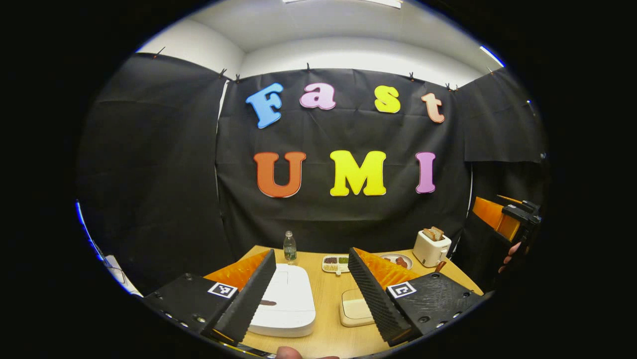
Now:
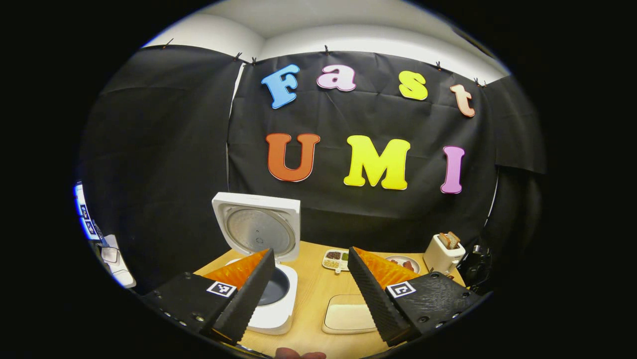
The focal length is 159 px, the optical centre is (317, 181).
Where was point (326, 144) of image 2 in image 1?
[311, 161]
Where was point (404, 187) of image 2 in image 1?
[383, 192]
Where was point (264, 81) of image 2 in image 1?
[248, 100]
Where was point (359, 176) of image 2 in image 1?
[343, 187]
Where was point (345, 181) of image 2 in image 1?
[331, 193]
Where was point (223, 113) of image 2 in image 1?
[210, 133]
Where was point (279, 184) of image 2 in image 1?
[270, 201]
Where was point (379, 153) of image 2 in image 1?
[359, 165]
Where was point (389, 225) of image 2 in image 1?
[376, 227]
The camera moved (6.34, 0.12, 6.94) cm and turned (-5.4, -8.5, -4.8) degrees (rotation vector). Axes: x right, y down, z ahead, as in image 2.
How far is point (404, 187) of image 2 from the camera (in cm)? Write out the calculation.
In image 1: (383, 192)
Lens distortion: too large to triangulate
Estimated depth ≈ 75.0 cm
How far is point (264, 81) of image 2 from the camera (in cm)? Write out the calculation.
In image 1: (248, 100)
Lens distortion: too large to triangulate
Estimated depth ≈ 78.7 cm
